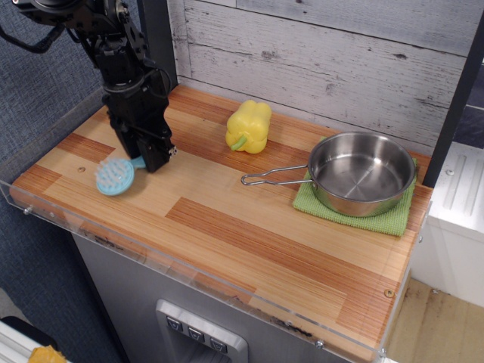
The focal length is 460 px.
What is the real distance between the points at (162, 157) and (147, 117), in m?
0.05
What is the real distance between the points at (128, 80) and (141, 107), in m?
0.03
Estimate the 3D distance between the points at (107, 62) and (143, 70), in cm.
4.2
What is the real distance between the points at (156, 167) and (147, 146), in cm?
4.4
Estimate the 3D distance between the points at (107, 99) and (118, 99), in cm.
5.3
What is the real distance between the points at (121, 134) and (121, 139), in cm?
0.9
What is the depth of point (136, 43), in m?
0.41
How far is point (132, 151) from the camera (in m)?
0.51
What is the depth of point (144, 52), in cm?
43.8
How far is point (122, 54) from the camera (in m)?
0.40
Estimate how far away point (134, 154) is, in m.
0.52
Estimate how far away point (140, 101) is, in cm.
44.6
